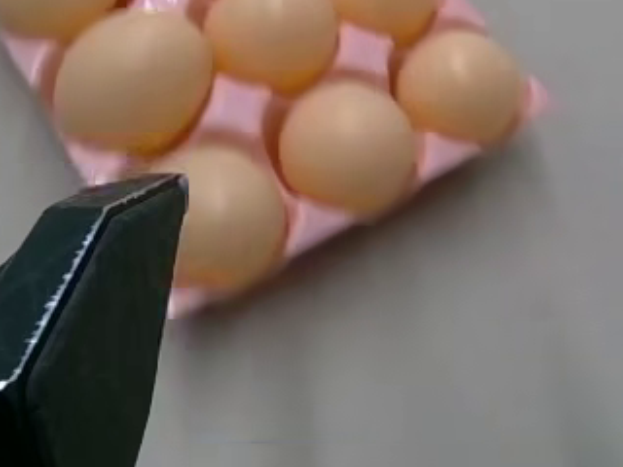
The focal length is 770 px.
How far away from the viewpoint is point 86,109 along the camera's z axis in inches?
8.49

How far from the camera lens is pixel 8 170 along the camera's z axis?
0.244 metres

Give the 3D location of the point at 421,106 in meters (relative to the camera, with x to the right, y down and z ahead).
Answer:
(0.034, -0.039, 0.231)

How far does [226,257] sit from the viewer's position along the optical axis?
199 millimetres

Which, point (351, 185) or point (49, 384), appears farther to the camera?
point (351, 185)

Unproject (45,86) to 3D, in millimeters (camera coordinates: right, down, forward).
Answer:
(-77, -43, 226)

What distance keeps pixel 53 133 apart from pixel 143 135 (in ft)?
0.168

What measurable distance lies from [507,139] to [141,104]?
11.3 centimetres

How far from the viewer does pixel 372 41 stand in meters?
0.244

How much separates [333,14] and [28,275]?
7.32 inches

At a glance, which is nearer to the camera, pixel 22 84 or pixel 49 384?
pixel 49 384

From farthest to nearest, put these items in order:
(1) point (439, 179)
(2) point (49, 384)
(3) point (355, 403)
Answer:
(1) point (439, 179)
(3) point (355, 403)
(2) point (49, 384)

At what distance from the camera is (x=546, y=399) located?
20.7 cm

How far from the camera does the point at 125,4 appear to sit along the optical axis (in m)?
0.247

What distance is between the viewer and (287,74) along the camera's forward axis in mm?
231

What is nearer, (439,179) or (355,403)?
(355,403)

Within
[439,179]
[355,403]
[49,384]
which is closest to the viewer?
[49,384]

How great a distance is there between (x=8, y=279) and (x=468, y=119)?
0.595 ft

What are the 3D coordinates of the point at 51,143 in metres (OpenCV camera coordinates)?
(-0.083, -0.029, 0.252)

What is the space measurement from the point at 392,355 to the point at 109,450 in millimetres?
146

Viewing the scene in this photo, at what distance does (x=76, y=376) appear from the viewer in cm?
6.7

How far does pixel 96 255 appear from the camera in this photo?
7.1 centimetres
